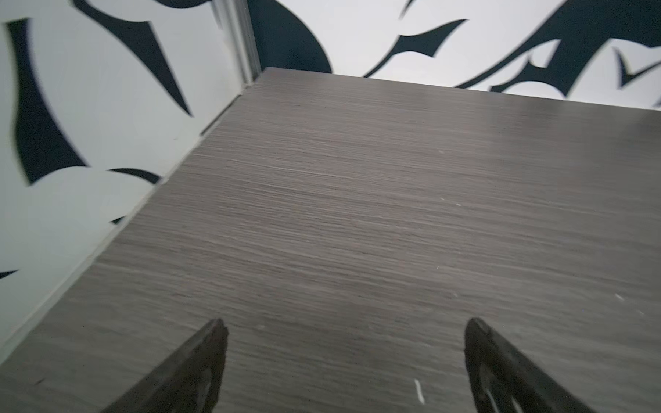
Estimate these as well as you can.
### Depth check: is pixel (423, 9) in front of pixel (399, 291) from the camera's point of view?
no

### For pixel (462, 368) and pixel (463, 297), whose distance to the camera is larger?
pixel (463, 297)

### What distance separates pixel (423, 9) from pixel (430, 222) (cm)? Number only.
31.1

